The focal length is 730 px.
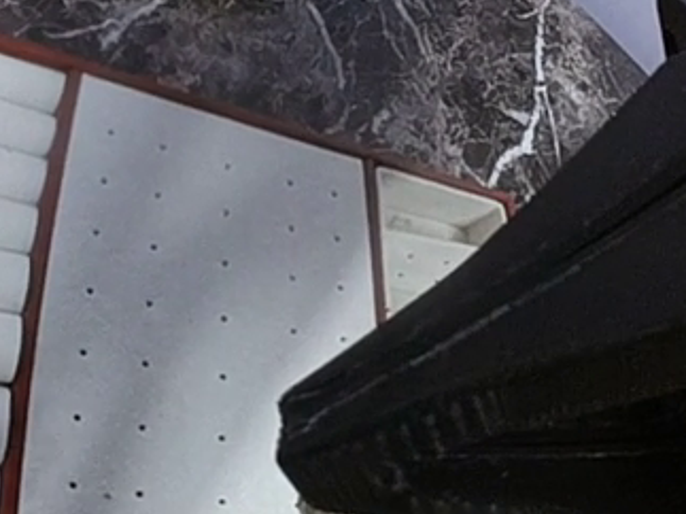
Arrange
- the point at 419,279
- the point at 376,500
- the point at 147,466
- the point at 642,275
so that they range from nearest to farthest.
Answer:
the point at 642,275, the point at 376,500, the point at 147,466, the point at 419,279

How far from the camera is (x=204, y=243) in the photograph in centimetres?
17.7

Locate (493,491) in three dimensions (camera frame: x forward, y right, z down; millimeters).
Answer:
(96, 21, 32)

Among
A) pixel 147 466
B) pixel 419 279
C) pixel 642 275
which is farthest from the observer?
pixel 419 279

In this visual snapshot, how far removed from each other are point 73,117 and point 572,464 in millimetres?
139

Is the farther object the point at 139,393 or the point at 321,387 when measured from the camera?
the point at 139,393

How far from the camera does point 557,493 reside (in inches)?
3.77

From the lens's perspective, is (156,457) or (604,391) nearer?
(604,391)

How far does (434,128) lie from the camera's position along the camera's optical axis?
0.282 meters

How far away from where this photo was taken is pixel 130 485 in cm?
14.2

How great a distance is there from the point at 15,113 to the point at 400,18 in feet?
0.618

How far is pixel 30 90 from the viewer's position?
0.169 metres

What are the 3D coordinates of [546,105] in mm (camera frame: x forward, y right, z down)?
(338, 99, -71)

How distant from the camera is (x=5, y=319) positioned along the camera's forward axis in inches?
5.56

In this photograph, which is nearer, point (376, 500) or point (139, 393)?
point (376, 500)

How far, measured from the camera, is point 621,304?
0.072 m

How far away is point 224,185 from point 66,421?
75 mm

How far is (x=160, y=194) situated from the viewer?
0.176 m

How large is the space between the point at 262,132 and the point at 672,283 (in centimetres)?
15.0

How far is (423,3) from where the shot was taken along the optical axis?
12.55 inches

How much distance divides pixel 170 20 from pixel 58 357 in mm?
134

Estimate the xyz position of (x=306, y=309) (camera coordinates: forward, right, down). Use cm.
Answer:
(18.6, -0.9, 1.3)
